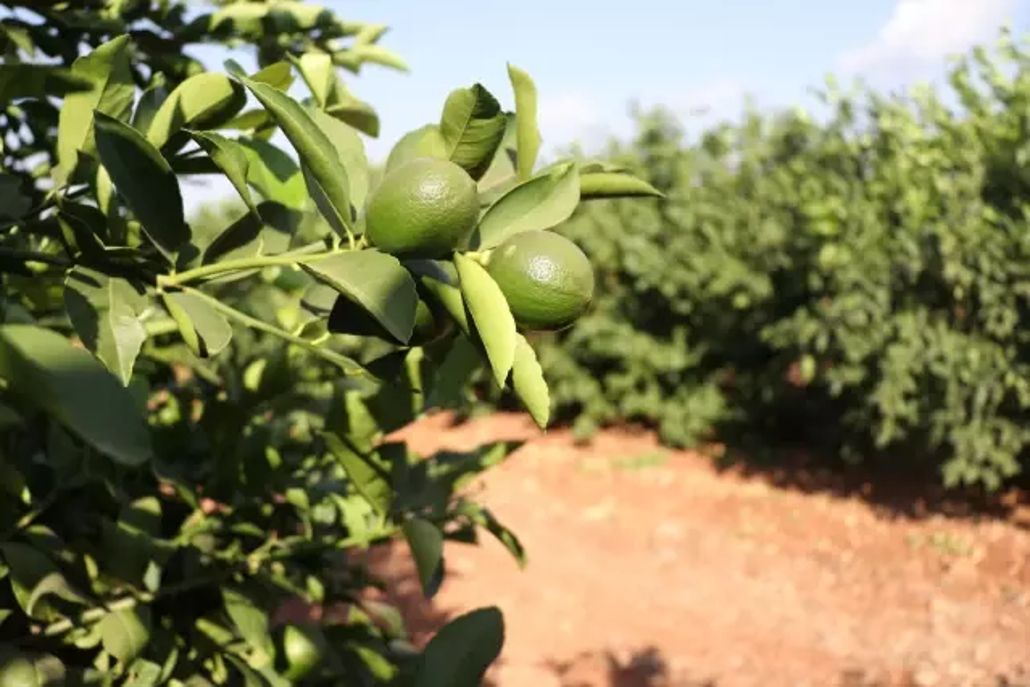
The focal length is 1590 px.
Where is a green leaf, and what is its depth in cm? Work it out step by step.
Position in the image: (310, 154)
Edges: (244, 76), (350, 228)
Size in pixels = sqrt((350 - 244)^2 + (228 - 76)^2) = 185 px
Physical size ≈ 8.1 cm
Distance from the camera = focal length * physical size / size in pixels = 1590 * 8.1 / 185 = 69.6 cm
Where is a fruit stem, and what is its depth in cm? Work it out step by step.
Position in the image: (250, 265)
Edges: (158, 281), (350, 249)
Size in pixels = sqrt((350 - 158)^2 + (281 - 249)^2) = 195 px
Physical size ≈ 9.1 cm
Distance from the camera = focal length * physical size / size in pixels = 1590 * 9.1 / 195 = 74.2 cm
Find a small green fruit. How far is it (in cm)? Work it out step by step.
Position in the image: (542, 279)
Edges: (502, 244), (581, 315)
Size in pixels = sqrt((581 - 502)^2 + (315 - 244)^2) = 106 px
Physical size ≈ 4.6 cm
Distance from the camera = focal length * physical size / size in pixels = 1590 * 4.6 / 106 = 69.0 cm
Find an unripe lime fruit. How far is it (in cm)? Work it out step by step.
Position in the image: (423, 210)
Edges: (365, 233), (474, 187)
Size in pixels = sqrt((474 - 365)^2 + (233 - 187)^2) = 118 px
Physical size ≈ 5.1 cm
Distance from the camera = focal length * physical size / size in pixels = 1590 * 5.1 / 118 = 68.7 cm
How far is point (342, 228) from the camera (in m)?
0.731
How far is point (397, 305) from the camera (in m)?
0.673
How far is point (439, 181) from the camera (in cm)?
68.8
